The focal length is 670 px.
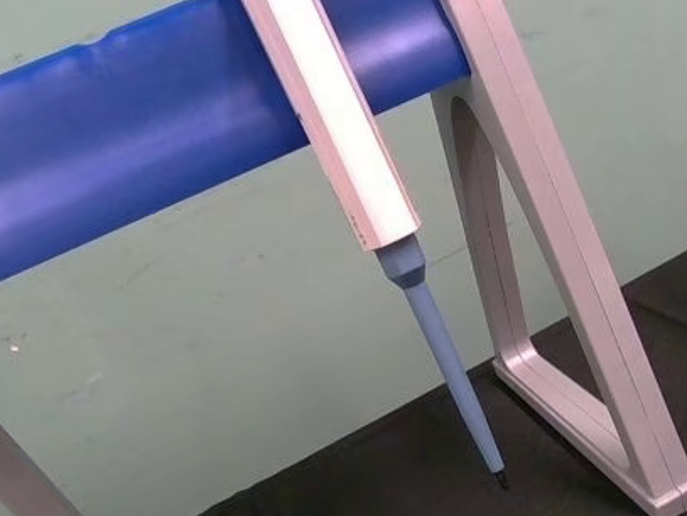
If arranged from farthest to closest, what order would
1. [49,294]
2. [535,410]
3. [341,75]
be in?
[49,294]
[535,410]
[341,75]

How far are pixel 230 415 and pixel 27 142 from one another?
48.2 cm

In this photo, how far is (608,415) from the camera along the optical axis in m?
0.30

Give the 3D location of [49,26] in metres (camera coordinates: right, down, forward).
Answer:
(-0.248, -0.196, 0.589)

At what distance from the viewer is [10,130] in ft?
0.84

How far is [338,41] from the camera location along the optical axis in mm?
247

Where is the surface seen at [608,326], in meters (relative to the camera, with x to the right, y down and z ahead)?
(0.100, 0.026, 0.247)

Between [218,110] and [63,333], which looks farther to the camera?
[63,333]

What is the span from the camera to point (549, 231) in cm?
25.3

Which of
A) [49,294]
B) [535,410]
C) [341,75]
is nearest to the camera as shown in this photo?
[341,75]

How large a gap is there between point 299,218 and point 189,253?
0.11 metres

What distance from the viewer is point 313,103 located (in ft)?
0.75

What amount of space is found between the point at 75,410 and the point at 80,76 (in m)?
0.48

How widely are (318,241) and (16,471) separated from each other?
389mm

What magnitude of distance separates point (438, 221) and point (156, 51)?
47.7cm

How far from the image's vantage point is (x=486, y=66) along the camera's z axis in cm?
25.4

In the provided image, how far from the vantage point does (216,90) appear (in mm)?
263

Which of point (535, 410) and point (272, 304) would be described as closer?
point (535, 410)

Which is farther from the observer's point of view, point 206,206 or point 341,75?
point 206,206

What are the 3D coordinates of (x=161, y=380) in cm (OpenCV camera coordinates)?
(-18.0, 12.2, 66.7)

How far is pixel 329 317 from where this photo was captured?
69.5 cm

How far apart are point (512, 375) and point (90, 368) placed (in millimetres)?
438

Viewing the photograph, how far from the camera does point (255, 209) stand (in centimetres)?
65.5
